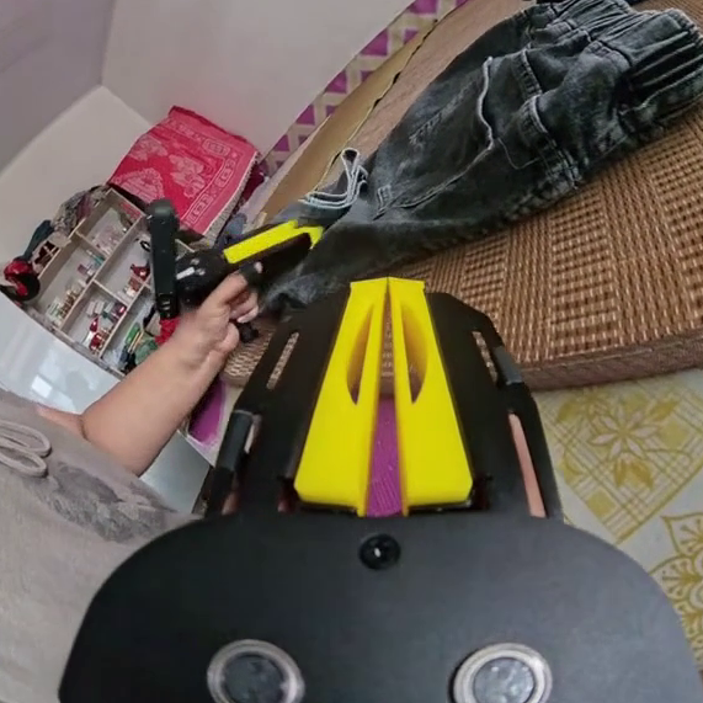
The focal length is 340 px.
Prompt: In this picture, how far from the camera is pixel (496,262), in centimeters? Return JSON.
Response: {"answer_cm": 31.2}

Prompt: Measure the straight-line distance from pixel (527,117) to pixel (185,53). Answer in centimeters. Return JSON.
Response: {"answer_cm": 406.9}

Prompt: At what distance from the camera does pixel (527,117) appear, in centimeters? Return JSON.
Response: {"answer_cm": 23.8}

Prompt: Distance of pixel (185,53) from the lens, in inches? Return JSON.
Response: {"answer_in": 98.1}

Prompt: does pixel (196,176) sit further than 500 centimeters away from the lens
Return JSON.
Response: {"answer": false}

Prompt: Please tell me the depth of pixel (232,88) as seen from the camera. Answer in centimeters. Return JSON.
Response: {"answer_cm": 280.7}

